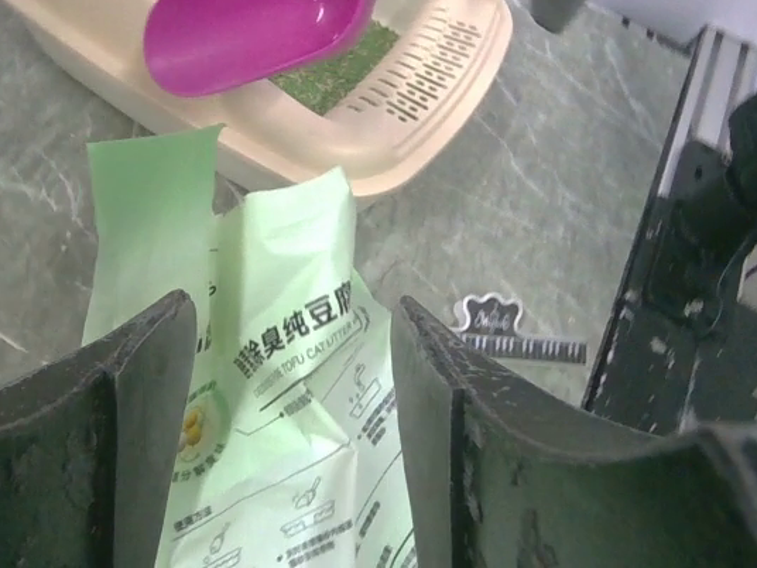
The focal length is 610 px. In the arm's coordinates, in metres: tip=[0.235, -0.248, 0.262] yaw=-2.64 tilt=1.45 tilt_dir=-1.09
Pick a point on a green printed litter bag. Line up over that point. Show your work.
Green printed litter bag: pixel (287, 489)
Spot straight below the gripper: (250, 443)
Offset right in the picture ≈ 0.016 m
Offset up in the picture ≈ -0.021 m
Picture right, in the arm's axes = (cos(yaw), sin(yaw)) = (cos(-2.64), sin(-2.64)) = (-0.877, -0.481)
Picture up, in the arm's axes = (-sin(yaw), cos(yaw)) = (0.481, -0.877)
Move = offset right · picture right + offset up · picture up = 0.016 · (-0.877, -0.481) + (-0.021) · (0.481, -0.877) = (-0.024, 0.011) m
Target = tip + move = (0.235, -0.248) + (-0.024, 0.011) = (0.211, -0.237) m
Distance to move = √((-0.024)² + 0.011²) = 0.026 m
Lined up already (within 0.02 m)? 0.026 ≥ 0.02, so no
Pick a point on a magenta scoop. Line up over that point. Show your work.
Magenta scoop: pixel (267, 10)
Spot straight below the gripper: (250, 443)
Offset right in the picture ≈ -0.011 m (measured parallel to the ground, though from here the point appears right of the landing spot)
Offset up in the picture ≈ 0.171 m
Picture right, in the arm's axes = (cos(yaw), sin(yaw)) = (cos(-2.64), sin(-2.64)) = (-0.877, -0.481)
Picture up, in the arm's axes = (-sin(yaw), cos(yaw)) = (0.481, -0.877)
Move = offset right · picture right + offset up · picture up = -0.011 · (-0.877, -0.481) + 0.171 · (0.481, -0.877) = (0.092, -0.145) m
Target = tip + move = (0.235, -0.248) + (0.092, -0.145) = (0.327, -0.393) m
Distance to move = √(0.092² + (-0.145)²) = 0.172 m
Lined up already (within 0.02 m)? 0.172 ≥ 0.02, so no
